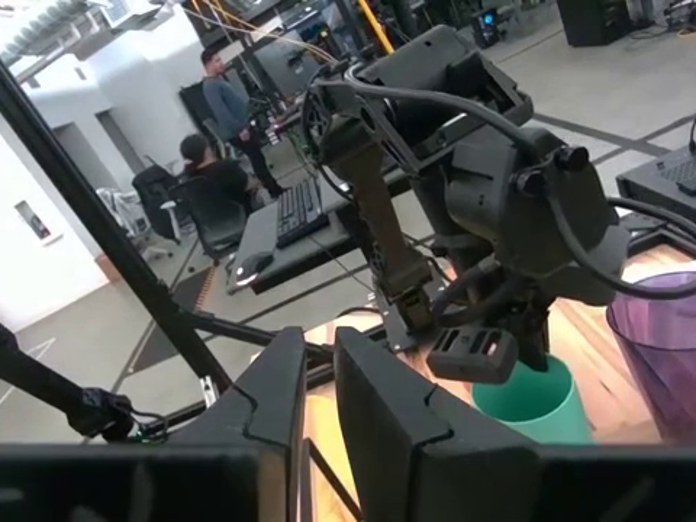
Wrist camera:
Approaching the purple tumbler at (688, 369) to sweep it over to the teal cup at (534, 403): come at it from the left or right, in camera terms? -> right
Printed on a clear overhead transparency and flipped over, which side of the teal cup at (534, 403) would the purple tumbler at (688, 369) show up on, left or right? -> left
